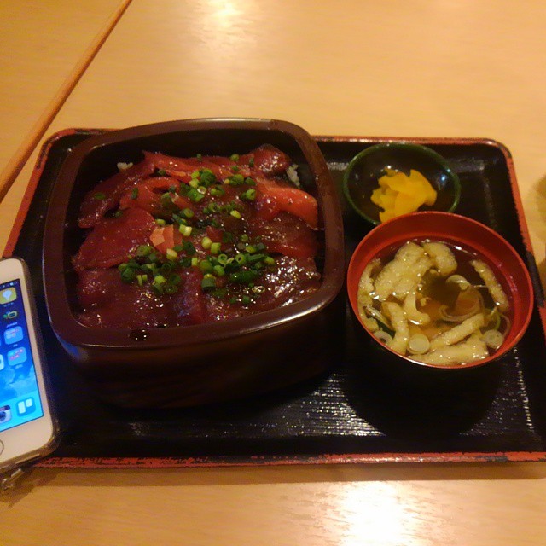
the depth at the raw tuna slice located at <119, 302>?
About 38.3 cm

How far is the raw tuna slice located at <119, 302> located from the small green dish located at <403, 163>?
About 21.4 cm

The square dark bowl located at <205, 344> — depth?
About 34.9 cm

